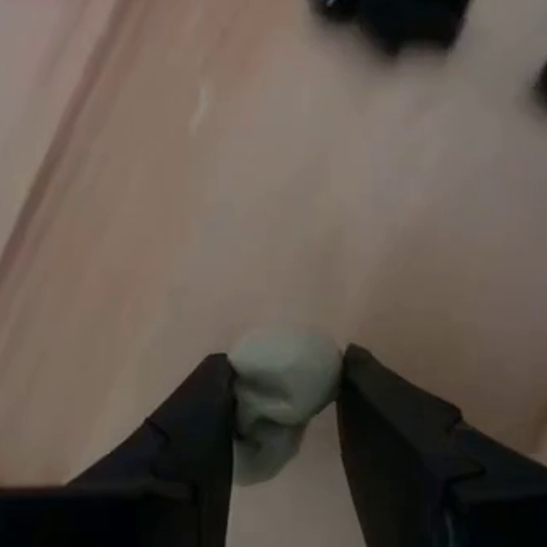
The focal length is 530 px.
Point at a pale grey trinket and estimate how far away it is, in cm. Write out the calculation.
Pixel: (280, 375)
Opposite edges: (284, 325), (291, 460)
Apparent size = sqrt((291 - 284)^2 + (460 - 325)^2) = 135 px
True size ≈ 2.6 cm
Distance = focal length * true size / apparent size = 530 * 2.6 / 135 = 10.2 cm
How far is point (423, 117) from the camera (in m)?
0.120
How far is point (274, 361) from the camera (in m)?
0.100
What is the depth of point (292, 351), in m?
0.101
